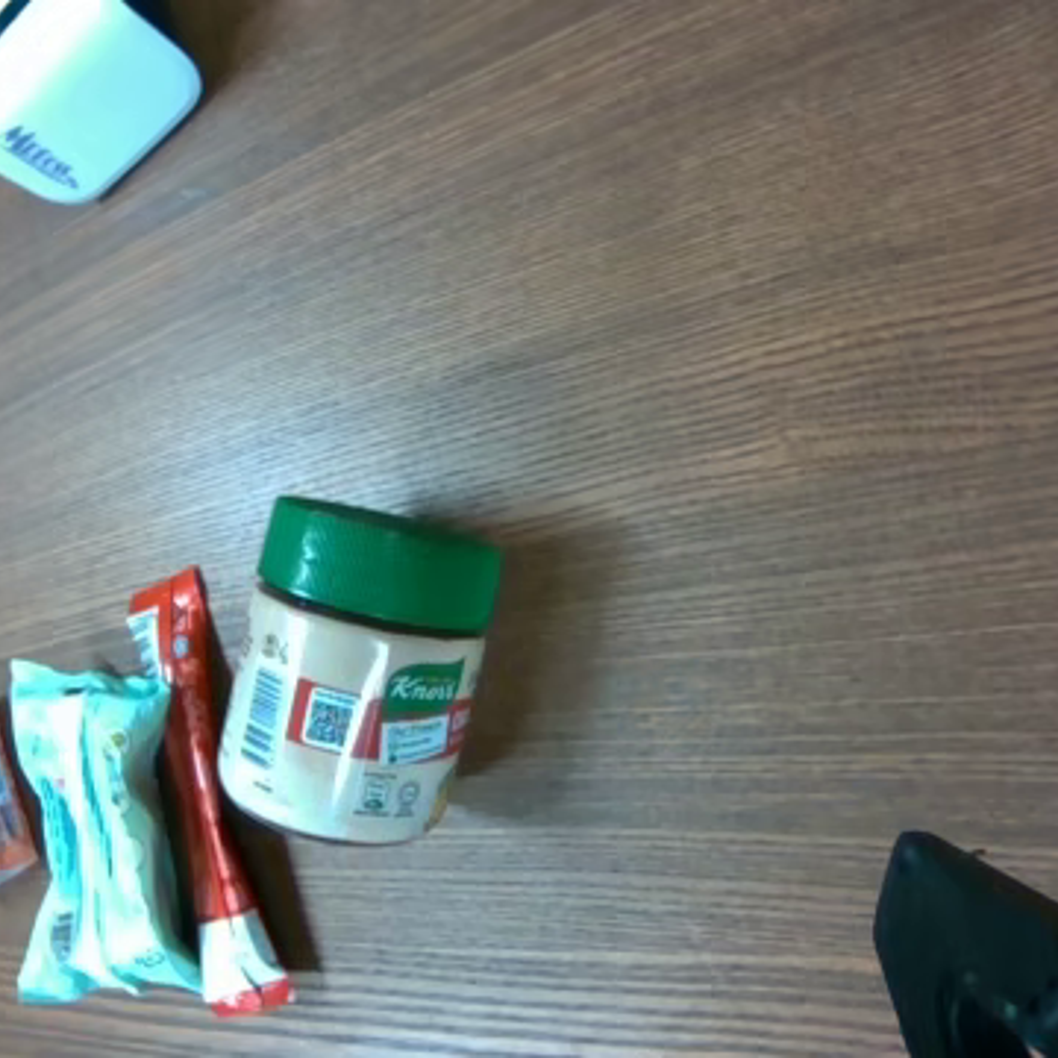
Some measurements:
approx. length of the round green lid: 6.1cm
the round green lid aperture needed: 2.7cm
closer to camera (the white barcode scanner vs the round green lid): The round green lid
